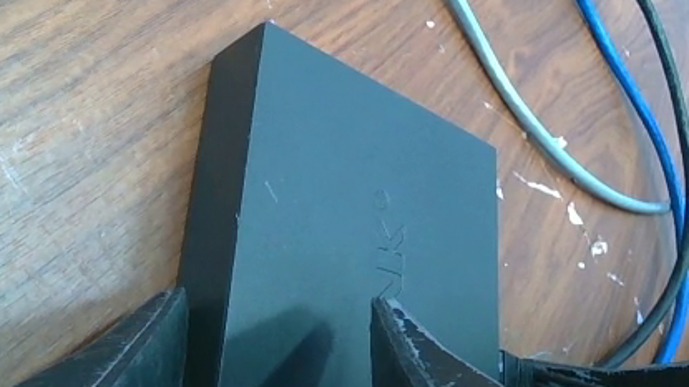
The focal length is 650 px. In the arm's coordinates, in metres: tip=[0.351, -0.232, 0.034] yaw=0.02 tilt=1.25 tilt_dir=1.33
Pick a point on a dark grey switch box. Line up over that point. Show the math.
Dark grey switch box: pixel (339, 196)
Where the gripper would land: (278, 309)
Offset right in the image ~ 0.016 m
Offset up in the image ~ 0.030 m
Image right, in the arm's axes = (cos(yaw), sin(yaw)) = (cos(0.02), sin(0.02)) = (1.000, 0.020)
Image up, in the arm's axes = (-sin(yaw), cos(yaw)) = (-0.020, 1.000)
Move = offset right * image right + offset up * image up = 0.016 * (1.000, 0.020) + 0.030 * (-0.020, 1.000) = (0.015, 0.030) m
Goal = tip + move = (0.351, -0.232) + (0.015, 0.030) = (0.366, -0.202) m
Distance to move = sqrt(0.015**2 + 0.030**2) = 0.034 m
Lined up before the move (within 0.02 m)? 0.034 >= 0.02, so no
